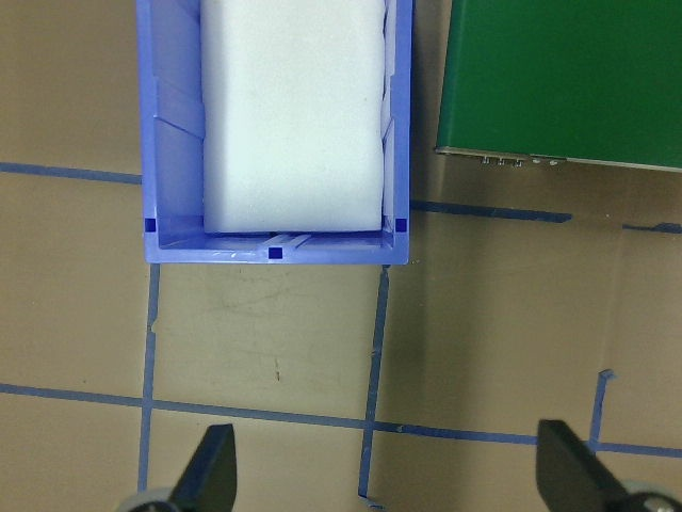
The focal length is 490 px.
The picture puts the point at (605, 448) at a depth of 20.7 inches.
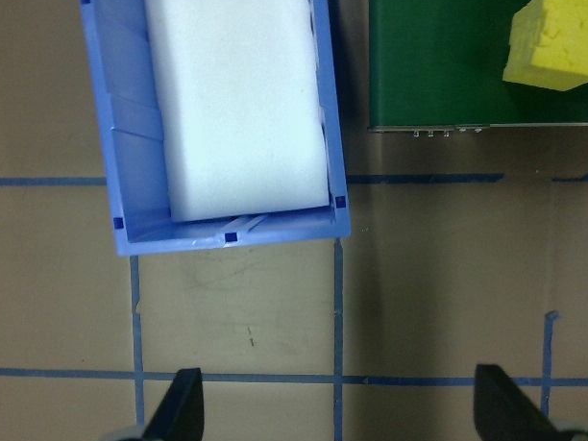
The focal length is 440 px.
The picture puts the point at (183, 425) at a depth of 4.7 inches.
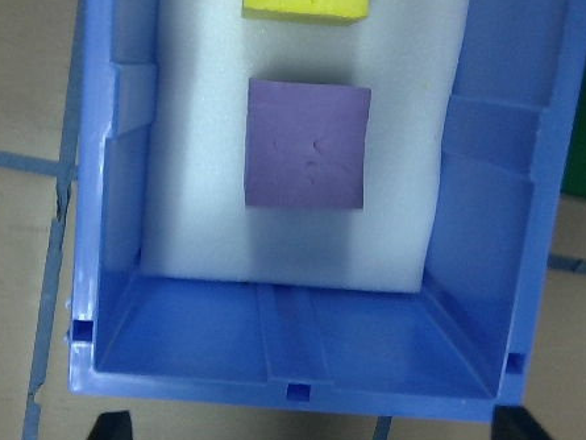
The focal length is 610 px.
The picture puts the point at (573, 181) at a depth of 12.5 inches.
